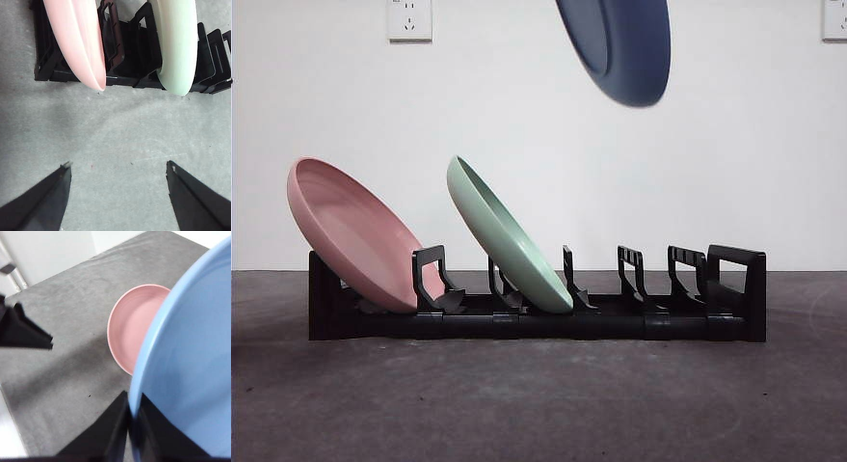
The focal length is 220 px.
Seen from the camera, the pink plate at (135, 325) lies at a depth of 46.9 cm.
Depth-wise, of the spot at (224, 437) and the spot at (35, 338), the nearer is the spot at (224, 437).
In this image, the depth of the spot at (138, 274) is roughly 72.6 cm.
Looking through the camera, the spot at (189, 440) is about 7.2 cm away.
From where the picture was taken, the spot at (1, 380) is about 54.2 cm away.
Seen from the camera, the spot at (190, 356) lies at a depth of 14.4 cm.
